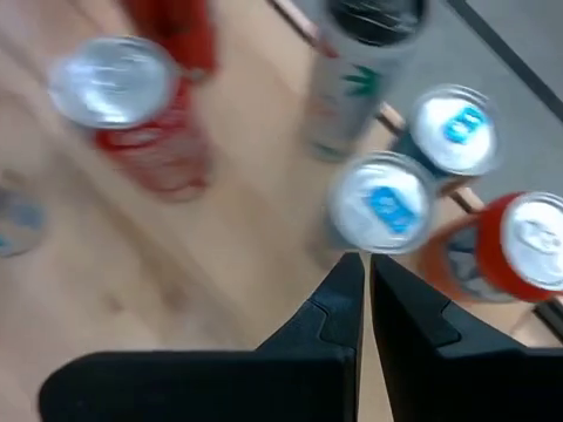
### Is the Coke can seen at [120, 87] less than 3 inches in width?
Yep

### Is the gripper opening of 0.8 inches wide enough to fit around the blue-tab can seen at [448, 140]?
Nope

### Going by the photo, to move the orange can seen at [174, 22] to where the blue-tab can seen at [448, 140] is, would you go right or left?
Right

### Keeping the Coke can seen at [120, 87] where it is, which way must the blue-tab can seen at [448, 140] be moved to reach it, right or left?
Left

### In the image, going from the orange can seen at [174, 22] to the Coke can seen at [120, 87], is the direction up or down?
Down

